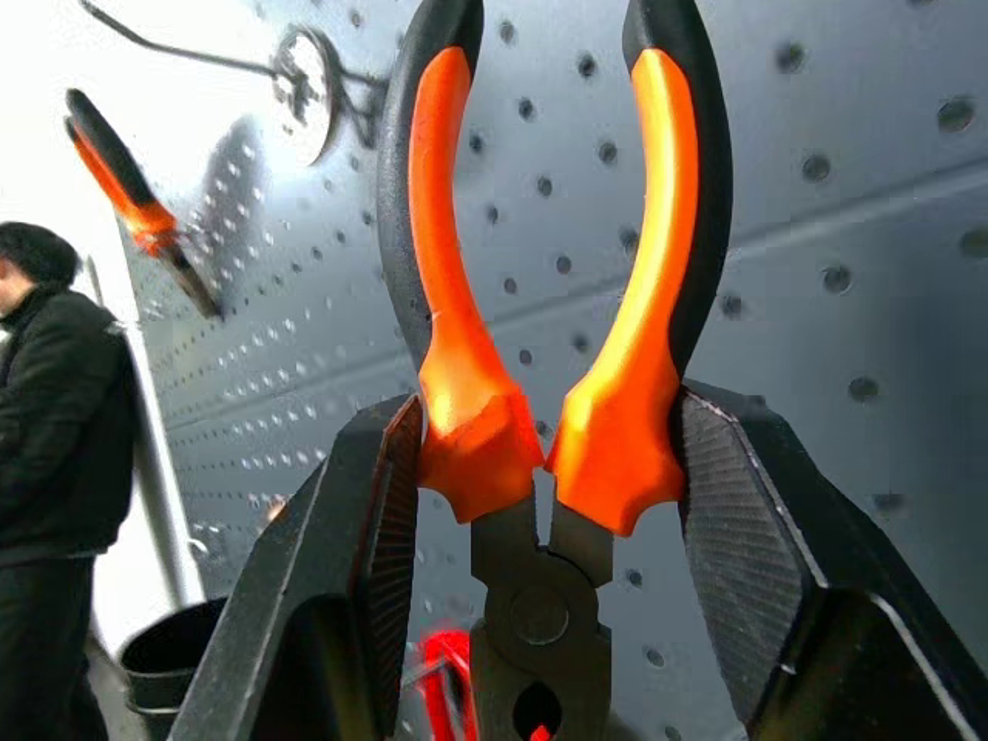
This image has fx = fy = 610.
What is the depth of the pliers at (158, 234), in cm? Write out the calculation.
Real size: about 15.5 cm
Edges: (66, 101), (214, 315)
Size in the image = sqrt((214 - 66)^2 + (315 - 101)^2) = 260 px
Depth = focal length * real size / size in the image = 610 * 15.5 / 260 = 36.4 cm
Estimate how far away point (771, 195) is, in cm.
14.2
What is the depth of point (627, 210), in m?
0.170
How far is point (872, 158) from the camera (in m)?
0.126
